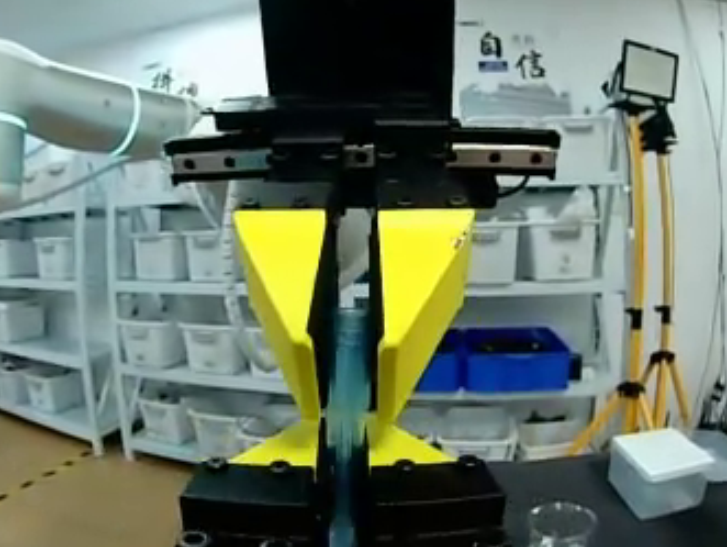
Depth reading at the surface at (88, 458)? [meters]
Answer: 2.05m
Taking the surface at (666, 84) as the reference, how far behind it is the surface at (60, 220) in depth? [meters]
Answer: 1.27m
Work out how far the surface at (510, 381) is from the camera's viewpoint. [meters]
Answer: 1.67m
From the camera's viewpoint, is the surface at (27, 34) closer in than the surface at (598, 194)?
Answer: no
please estimate depth for the surface at (157, 297)
[meters]
Answer: 2.54m
